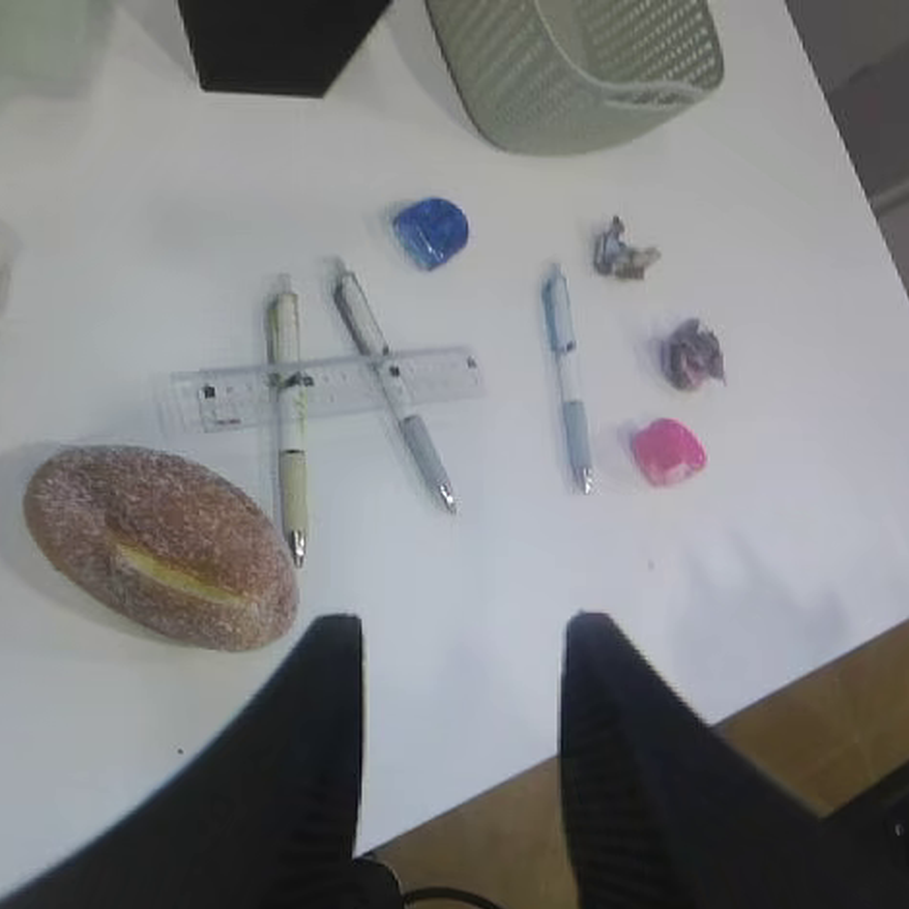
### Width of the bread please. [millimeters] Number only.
61

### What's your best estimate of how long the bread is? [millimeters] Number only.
113

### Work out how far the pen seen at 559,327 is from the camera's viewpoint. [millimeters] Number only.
566

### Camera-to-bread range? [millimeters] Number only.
351

